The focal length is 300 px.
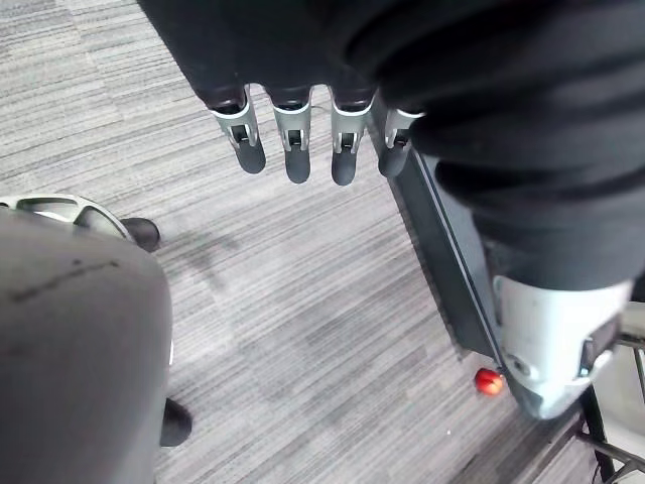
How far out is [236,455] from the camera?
0.58 metres

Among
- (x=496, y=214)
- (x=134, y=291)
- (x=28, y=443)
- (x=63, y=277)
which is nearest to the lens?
(x=496, y=214)

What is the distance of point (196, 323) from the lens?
567 mm

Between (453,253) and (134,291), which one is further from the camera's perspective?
(453,253)

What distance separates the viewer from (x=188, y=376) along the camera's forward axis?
22.07 inches

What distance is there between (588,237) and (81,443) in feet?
0.59

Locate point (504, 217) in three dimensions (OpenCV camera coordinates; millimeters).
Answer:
(38, -7, 68)

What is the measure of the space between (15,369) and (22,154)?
56.8cm

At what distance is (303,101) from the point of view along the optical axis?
11.4 cm

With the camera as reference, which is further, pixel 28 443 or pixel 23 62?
pixel 23 62

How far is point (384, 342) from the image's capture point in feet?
2.32

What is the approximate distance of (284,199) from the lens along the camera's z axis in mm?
636

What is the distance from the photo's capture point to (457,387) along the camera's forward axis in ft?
2.54

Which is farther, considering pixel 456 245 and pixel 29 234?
pixel 456 245

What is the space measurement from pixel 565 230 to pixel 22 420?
166 mm

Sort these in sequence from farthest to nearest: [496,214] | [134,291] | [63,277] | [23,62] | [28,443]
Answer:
[23,62]
[134,291]
[63,277]
[28,443]
[496,214]

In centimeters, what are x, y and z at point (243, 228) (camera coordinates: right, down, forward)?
(-17.5, -4.3, 60.4)

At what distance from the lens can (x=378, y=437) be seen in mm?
694

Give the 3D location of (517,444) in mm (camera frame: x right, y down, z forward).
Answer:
(508, 532, 846)

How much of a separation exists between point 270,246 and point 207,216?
13.2 centimetres

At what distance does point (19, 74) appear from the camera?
0.48 metres

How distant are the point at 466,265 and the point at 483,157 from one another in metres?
0.60

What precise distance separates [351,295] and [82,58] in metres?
0.65
